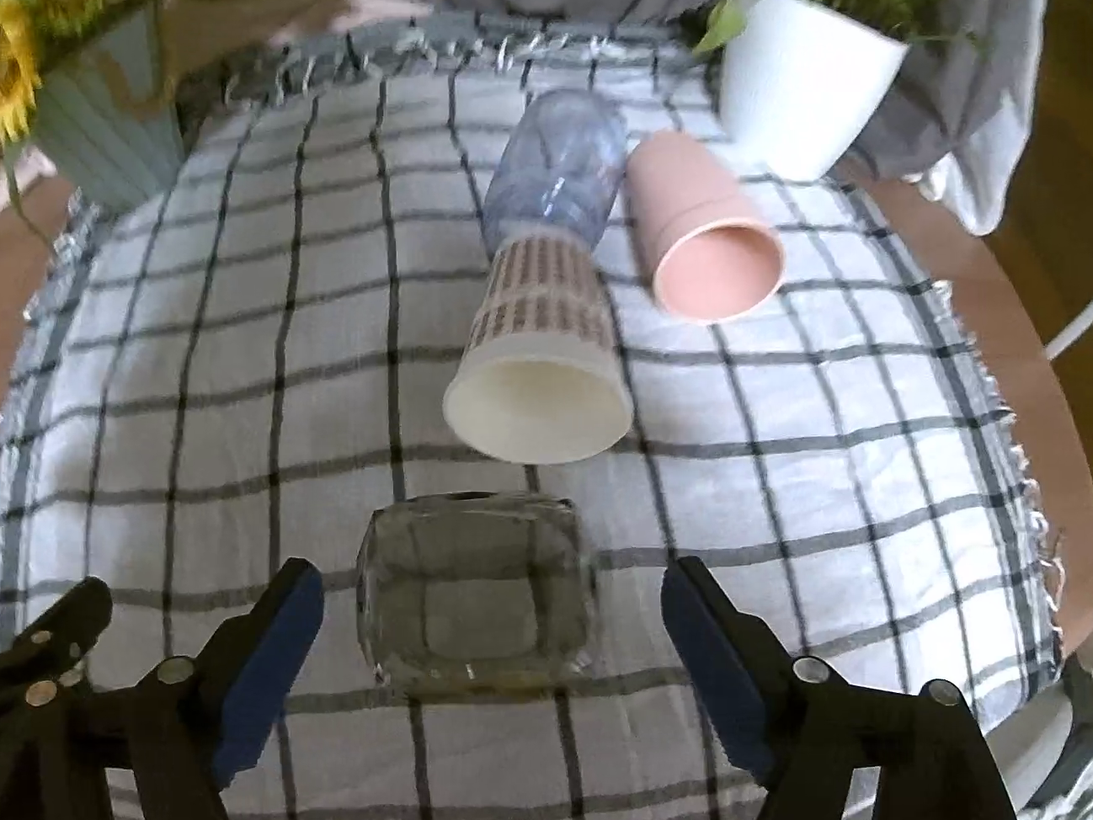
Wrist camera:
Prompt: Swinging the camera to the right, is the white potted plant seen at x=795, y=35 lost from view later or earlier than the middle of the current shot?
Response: Later

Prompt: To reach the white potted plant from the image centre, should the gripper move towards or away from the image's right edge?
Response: Towards

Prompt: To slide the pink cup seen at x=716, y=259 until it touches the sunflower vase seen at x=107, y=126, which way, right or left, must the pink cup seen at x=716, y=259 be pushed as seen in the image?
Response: Left

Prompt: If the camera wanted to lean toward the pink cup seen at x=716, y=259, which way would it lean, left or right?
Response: Right

